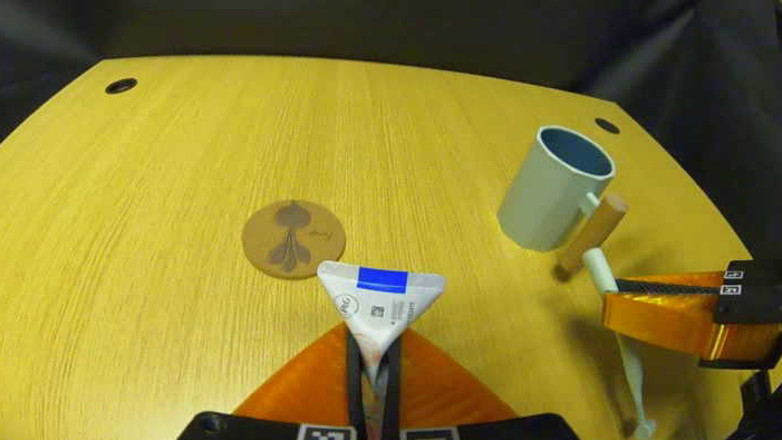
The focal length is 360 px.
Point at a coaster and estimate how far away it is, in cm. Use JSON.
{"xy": [293, 236], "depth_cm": 27.9}
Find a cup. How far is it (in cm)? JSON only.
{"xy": [556, 197], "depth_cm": 25.3}
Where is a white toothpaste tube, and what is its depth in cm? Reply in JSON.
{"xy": [383, 299], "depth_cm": 12.8}
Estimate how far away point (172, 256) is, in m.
0.244
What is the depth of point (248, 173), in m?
0.335
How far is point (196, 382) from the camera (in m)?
0.171
